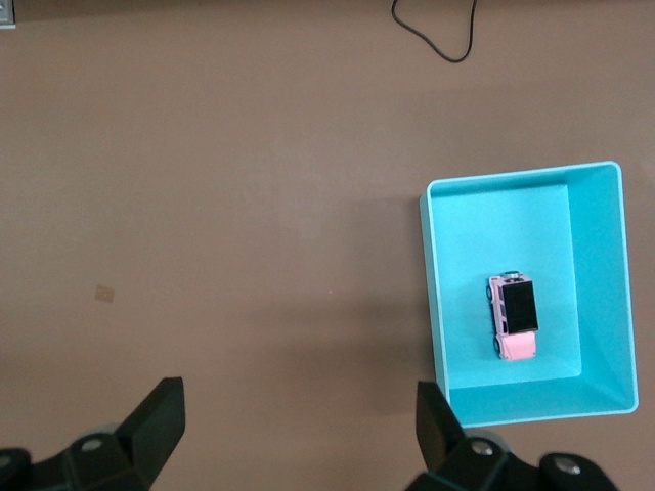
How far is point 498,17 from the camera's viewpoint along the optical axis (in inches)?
22.97

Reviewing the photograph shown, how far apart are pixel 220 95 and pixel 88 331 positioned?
42.3cm

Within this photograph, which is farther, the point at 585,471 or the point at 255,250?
the point at 255,250

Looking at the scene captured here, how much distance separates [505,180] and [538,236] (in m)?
0.128

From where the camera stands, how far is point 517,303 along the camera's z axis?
54.2cm

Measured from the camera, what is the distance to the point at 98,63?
1.982 feet

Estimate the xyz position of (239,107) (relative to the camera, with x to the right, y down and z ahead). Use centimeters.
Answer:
(-13.7, -21.2, 60.0)

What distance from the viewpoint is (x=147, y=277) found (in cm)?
61.3

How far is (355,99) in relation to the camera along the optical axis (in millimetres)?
594

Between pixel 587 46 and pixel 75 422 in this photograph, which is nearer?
pixel 587 46

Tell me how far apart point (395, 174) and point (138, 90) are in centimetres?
41.4

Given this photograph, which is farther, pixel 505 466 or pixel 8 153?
pixel 8 153

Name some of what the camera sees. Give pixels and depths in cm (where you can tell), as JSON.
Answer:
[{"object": "pink jeep toy", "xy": [513, 316], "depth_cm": 54.3}, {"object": "turquoise bin", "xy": [431, 297]}]

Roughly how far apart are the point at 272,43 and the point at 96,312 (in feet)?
1.634

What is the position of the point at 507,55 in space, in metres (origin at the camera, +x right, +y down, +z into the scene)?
(0.264, -0.286, 0.585)

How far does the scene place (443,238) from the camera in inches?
23.50

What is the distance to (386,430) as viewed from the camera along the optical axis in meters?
0.610

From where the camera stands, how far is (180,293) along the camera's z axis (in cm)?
61.3
